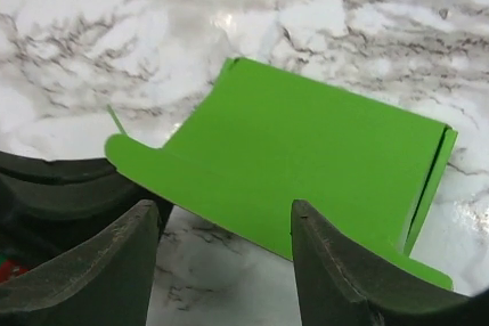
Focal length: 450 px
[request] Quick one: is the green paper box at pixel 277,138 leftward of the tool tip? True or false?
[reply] False
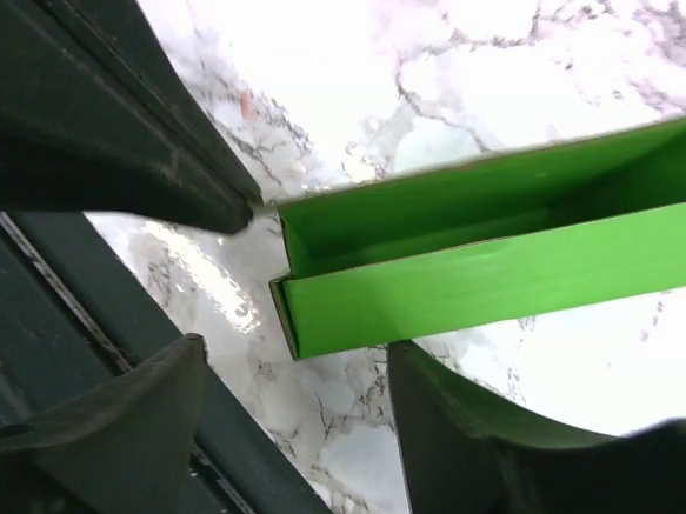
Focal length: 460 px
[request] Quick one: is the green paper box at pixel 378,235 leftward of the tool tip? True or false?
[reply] False
